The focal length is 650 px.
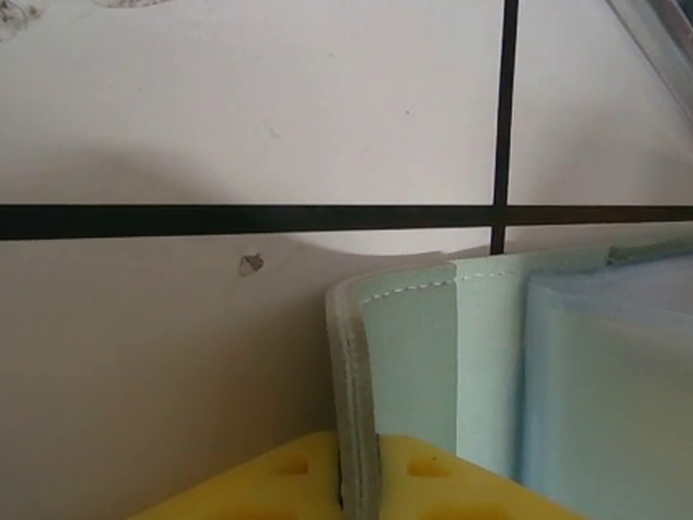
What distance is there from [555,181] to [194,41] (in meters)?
0.078

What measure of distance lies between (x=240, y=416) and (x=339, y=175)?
1.47 inches

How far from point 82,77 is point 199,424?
0.046 m

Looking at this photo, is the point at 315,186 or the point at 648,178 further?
the point at 648,178

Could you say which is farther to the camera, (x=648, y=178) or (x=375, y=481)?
(x=648, y=178)

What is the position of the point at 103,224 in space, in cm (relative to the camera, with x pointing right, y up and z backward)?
(-2.9, 0.4, -7.6)

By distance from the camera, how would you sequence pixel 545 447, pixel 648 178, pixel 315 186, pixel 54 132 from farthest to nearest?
pixel 648 178, pixel 545 447, pixel 315 186, pixel 54 132

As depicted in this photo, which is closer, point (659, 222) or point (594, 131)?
point (594, 131)

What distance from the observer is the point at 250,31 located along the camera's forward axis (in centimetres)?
8.4

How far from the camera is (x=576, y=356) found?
115mm

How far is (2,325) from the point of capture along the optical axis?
0.233 feet

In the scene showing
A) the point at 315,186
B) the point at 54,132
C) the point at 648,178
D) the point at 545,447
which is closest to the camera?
the point at 54,132

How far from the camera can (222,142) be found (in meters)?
0.084

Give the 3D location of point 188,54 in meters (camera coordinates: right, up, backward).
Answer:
(-0.020, 0.026, -0.079)

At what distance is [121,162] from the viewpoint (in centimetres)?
7.6

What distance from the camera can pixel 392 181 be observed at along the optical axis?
0.102 m

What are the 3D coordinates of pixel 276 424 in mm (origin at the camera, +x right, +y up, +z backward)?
(-10, -24, -95)

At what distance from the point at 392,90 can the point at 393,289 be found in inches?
1.23

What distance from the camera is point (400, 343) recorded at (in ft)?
0.341

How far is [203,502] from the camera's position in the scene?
7.2cm

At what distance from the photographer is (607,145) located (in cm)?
13.7

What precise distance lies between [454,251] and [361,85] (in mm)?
34

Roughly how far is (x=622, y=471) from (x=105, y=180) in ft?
0.308
